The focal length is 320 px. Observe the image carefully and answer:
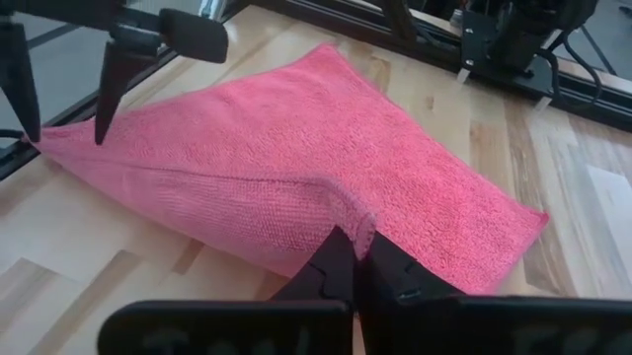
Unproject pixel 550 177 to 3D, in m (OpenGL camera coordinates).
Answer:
(0.236, 0.002, -0.322)

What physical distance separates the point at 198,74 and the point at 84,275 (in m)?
0.217

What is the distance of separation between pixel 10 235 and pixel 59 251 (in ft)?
0.103

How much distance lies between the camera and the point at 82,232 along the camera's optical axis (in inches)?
7.77

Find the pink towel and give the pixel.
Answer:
(286, 187)

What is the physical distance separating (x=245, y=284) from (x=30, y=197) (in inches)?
5.97

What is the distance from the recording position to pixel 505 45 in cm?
40.0

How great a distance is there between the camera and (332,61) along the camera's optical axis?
0.361 metres

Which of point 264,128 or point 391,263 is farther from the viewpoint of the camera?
point 264,128

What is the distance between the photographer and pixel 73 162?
0.721 ft

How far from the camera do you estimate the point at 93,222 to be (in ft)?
0.664

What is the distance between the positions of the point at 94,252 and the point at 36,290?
0.031 meters

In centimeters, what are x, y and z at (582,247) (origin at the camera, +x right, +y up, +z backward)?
(22.2, -5.7, -26.7)

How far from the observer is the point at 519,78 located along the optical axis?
400 millimetres

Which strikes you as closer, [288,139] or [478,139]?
[288,139]

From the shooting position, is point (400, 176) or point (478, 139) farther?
point (478, 139)

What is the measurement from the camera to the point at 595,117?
411mm

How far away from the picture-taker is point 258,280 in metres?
0.199
